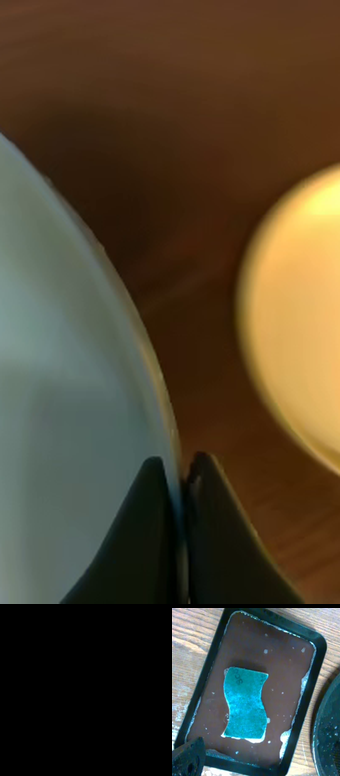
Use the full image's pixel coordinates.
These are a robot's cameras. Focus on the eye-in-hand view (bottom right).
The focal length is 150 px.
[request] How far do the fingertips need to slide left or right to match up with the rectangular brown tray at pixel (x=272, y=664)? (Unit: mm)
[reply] right 7 millimetres
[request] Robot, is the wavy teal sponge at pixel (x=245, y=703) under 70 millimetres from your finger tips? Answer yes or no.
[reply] no
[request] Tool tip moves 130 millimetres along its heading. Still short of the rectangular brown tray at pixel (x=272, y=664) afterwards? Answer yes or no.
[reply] yes
